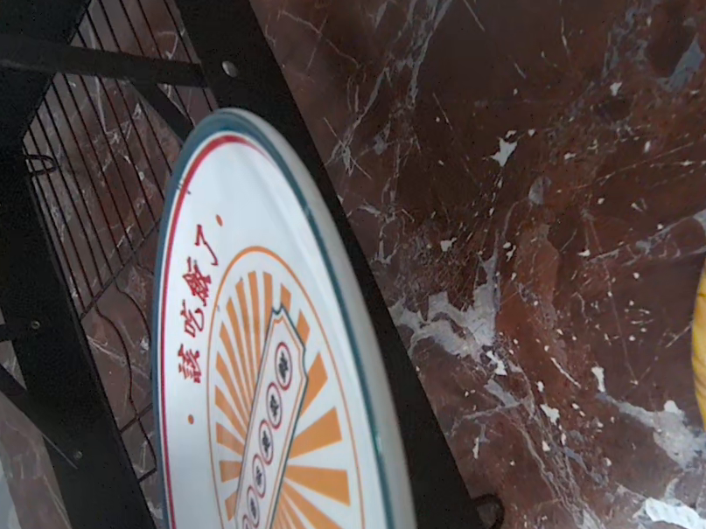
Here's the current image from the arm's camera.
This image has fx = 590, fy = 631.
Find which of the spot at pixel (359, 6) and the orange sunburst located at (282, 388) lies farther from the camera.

The spot at pixel (359, 6) is the more distant one.

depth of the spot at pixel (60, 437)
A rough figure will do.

That's 436 mm.

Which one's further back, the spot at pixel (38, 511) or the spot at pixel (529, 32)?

The spot at pixel (38, 511) is deeper.

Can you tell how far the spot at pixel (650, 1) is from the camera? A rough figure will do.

About 212 mm from the camera.

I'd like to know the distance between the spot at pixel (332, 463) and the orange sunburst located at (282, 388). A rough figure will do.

They're about 34 mm apart.

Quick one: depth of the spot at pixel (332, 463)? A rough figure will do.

129 mm from the camera.

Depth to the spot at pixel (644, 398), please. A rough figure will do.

Estimated at 229 mm.

